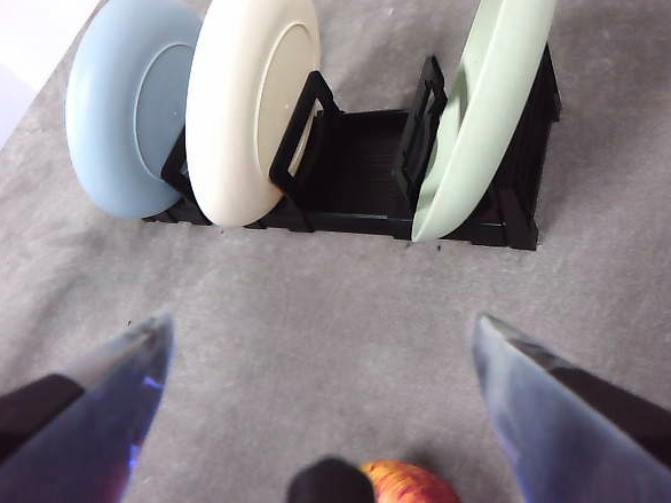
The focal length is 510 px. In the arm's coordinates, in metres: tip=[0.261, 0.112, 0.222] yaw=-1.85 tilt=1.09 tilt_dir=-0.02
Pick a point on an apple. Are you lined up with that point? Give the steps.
Apple: pixel (411, 482)
Spot straight below the gripper: (485, 490)
Gap right in the image ≈ -0.025 m
Gap up in the image ≈ -0.005 m
Image right, in the arm's axes = (cos(yaw), sin(yaw)) = (cos(-1.85), sin(-1.85)) = (-0.276, -0.961)
Image up, in the arm's axes = (-sin(yaw), cos(yaw)) = (0.961, -0.276)
Move = gap right * image right + gap up * image up = -0.025 * (-0.276, -0.961) + (-0.005) * (0.961, -0.276) = (0.002, 0.025) m
Goal = tip + move = (0.261, 0.112) + (0.002, 0.025) = (0.263, 0.137) m
Length of the move = sqrt(0.002^2 + 0.025^2) = 0.025 m
Lined up (within 0.02 m)? 0.025 >= 0.02, so no
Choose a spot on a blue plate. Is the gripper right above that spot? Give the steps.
Blue plate: pixel (120, 102)
Spot straight below the gripper: (485, 490)
Gap right in the image ≈ -0.197 m
Gap up in the image ≈ 0.253 m
Image right, in the arm's axes = (cos(yaw), sin(yaw)) = (cos(-1.85), sin(-1.85)) = (-0.276, -0.961)
Image up, in the arm's axes = (-sin(yaw), cos(yaw)) = (0.961, -0.276)
Move = gap right * image right + gap up * image up = -0.197 * (-0.276, -0.961) + 0.253 * (0.961, -0.276) = (0.298, 0.119) m
Goal = tip + move = (0.261, 0.112) + (0.298, 0.119) = (0.559, 0.231) m
Length of the move = sqrt(0.298^2 + 0.119^2) = 0.321 m
Lined up (within 0.02 m)? 0.321 >= 0.02, so no
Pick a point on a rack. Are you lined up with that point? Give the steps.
Rack: pixel (361, 171)
Spot straight below the gripper: (485, 490)
Gap right in the image ≈ -0.055 m
Gap up in the image ≈ 0.246 m
Image right, in the arm's axes = (cos(yaw), sin(yaw)) = (cos(-1.85), sin(-1.85)) = (-0.276, -0.961)
Image up, in the arm's axes = (-sin(yaw), cos(yaw)) = (0.961, -0.276)
Move = gap right * image right + gap up * image up = -0.055 * (-0.276, -0.961) + 0.246 * (0.961, -0.276) = (0.252, -0.015) m
Goal = tip + move = (0.261, 0.112) + (0.252, -0.015) = (0.513, 0.097) m
Length of the move = sqrt(0.252^2 + (-0.015)^2) = 0.252 m
Lined up (within 0.02 m)? 0.252 >= 0.02, so no
